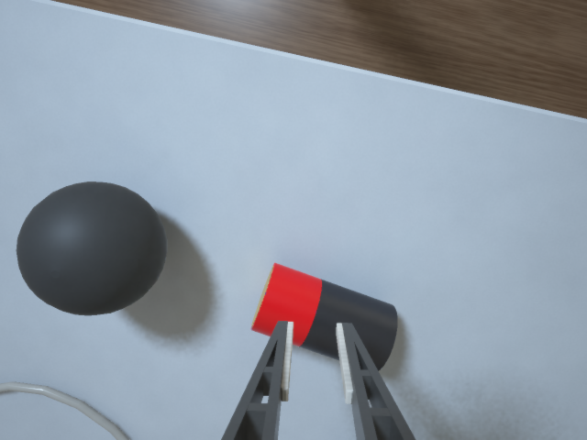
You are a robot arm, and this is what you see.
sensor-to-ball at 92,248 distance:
138 millimeters.
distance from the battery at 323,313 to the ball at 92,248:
95 millimeters.
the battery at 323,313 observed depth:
166 millimeters.
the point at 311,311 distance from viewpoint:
165 millimeters.
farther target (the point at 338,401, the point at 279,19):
The point at 279,19.
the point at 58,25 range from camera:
168 millimeters.
